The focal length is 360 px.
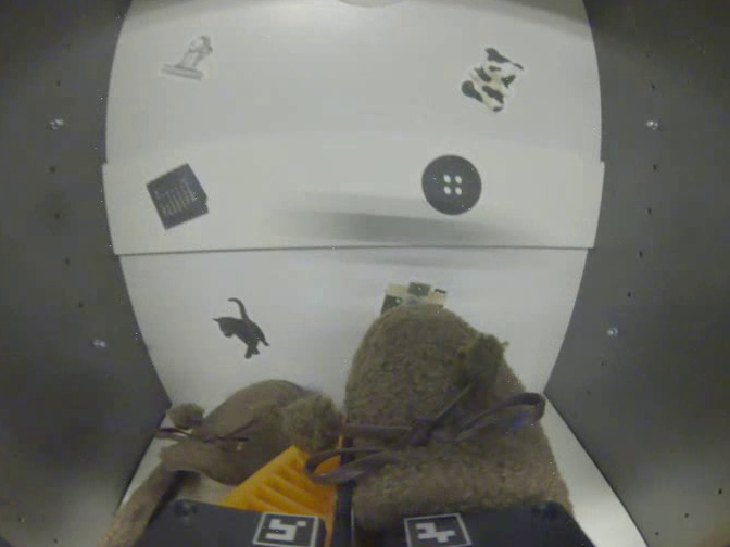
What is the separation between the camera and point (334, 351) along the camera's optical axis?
0.24m

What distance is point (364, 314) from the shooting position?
233 millimetres

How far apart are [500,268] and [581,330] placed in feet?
0.30

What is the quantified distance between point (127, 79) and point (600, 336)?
390 millimetres

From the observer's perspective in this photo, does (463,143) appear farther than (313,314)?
No

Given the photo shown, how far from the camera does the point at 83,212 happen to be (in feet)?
0.55

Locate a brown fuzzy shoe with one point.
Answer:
[444, 409]

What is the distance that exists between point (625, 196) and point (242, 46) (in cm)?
26.6

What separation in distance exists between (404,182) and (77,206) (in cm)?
20.3

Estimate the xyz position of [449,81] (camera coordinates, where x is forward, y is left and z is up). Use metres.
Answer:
(0.184, -0.050, 0.135)

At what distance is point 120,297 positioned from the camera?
212 millimetres

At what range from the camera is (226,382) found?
0.25m

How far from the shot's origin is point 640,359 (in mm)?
169

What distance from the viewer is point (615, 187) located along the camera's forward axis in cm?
19.1

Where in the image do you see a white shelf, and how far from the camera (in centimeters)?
(357, 208), 20.8 centimeters

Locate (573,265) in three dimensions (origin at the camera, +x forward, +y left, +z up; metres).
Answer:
(0.229, -0.151, 0.009)

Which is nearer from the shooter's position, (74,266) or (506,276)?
(74,266)

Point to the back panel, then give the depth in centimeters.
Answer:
[314, 322], 23.4 centimeters

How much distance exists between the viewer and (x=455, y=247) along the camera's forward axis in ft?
0.72
